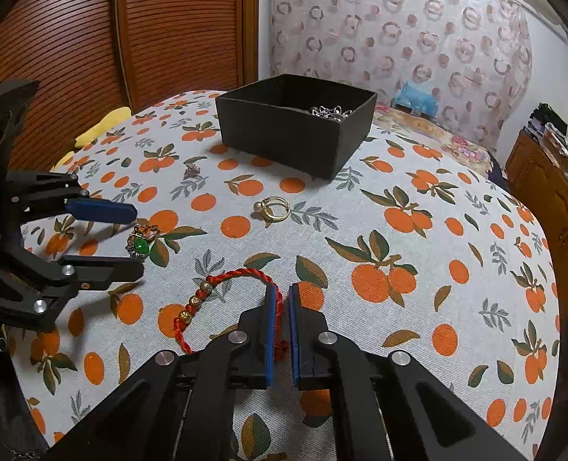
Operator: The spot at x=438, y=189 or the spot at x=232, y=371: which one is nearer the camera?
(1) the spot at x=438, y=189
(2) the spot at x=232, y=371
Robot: (2)
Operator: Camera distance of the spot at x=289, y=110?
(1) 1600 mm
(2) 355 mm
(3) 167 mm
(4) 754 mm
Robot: (3)
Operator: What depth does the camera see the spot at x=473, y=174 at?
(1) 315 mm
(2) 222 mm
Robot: (2)
